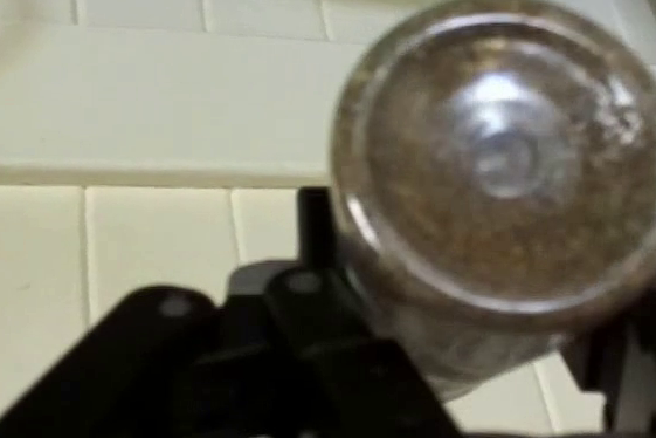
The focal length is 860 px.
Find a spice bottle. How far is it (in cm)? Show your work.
Position in the image: (512, 159)
Opposite edges: (426, 9), (578, 331)
Size in the image = √((578 - 426)² + (331 - 9)²) = 356 px
Actual size ≈ 4.8 cm
Distance = focal length · actual size / size in the image = 860 · 4.8 / 356 = 11.6 cm
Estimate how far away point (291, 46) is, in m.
0.545
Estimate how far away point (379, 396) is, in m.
0.094
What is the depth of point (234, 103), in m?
0.509
